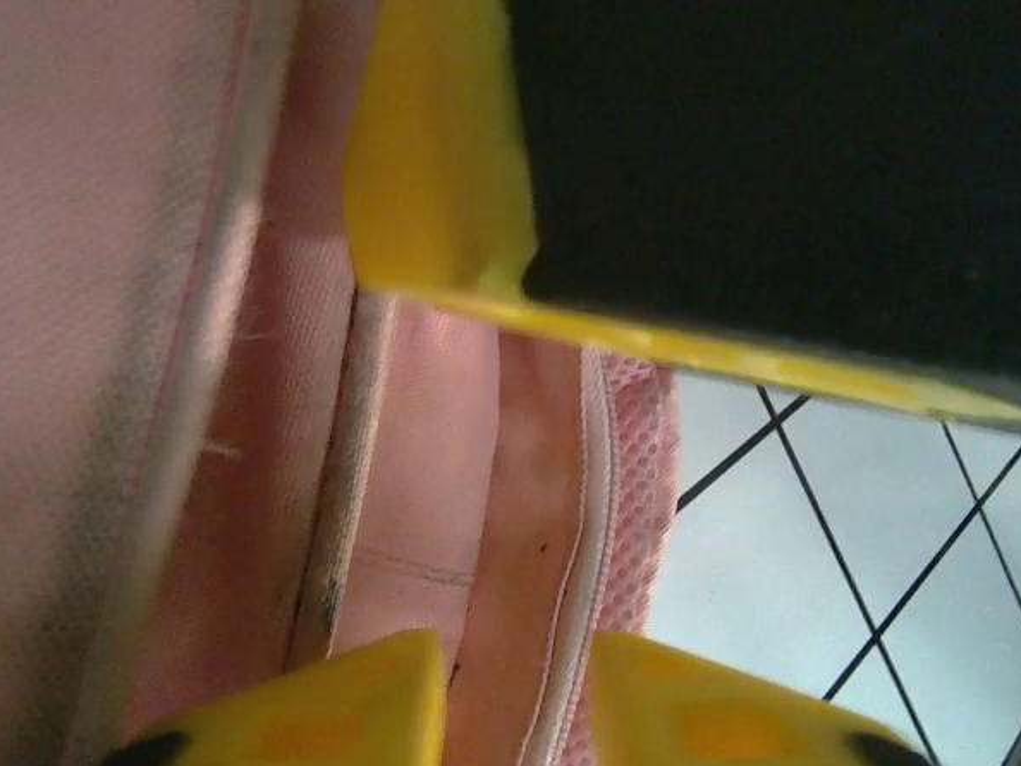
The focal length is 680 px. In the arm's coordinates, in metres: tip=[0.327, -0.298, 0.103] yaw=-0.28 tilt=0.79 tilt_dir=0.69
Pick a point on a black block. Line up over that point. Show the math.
Black block: pixel (782, 172)
Going straight down, the gripper lands at: (330, 603)
Offset right in the picture ≈ -0.020 m (as if seen from straight overhead; perspective puts the point's pixel right of the landing spot)
Offset up in the picture ≈ 0.037 m
Picture right, in the arm's axes = (cos(yaw), sin(yaw)) = (cos(-0.28), sin(-0.28)) = (0.961, -0.276)
Picture up, in the arm's axes = (-sin(yaw), cos(yaw)) = (0.276, 0.961)
Move = offset right · picture right + offset up · picture up = -0.020 · (0.961, -0.276) + 0.037 · (0.276, 0.961) = (-0.009, 0.041) m
New position = tip + move = (0.327, -0.298) + (-0.009, 0.041) = (0.318, -0.257) m
Length of the move = √((-0.009)² + 0.041²) = 0.042 m
Lined up already (within 0.02 m)? 0.042 ≥ 0.02, so no
